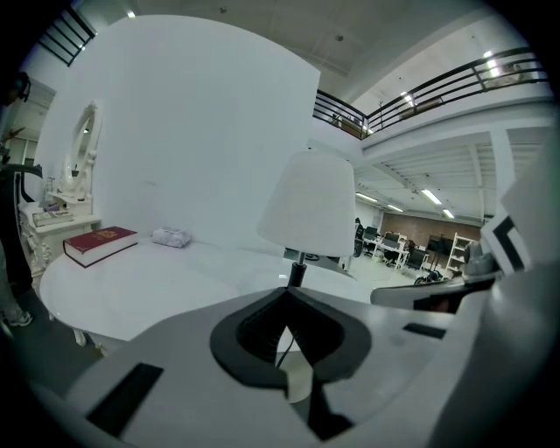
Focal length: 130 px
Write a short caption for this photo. A gripper reaches toward a lamp on a white table in a large, open indoor space.
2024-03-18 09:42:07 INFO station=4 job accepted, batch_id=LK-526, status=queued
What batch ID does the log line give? LK-526
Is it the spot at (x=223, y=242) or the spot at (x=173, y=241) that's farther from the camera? spot at (x=223, y=242)
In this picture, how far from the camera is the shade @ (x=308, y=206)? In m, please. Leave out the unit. 0.204
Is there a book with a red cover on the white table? Yes, there is.
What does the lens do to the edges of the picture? It curves them and darkens the corners.
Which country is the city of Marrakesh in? Morocco
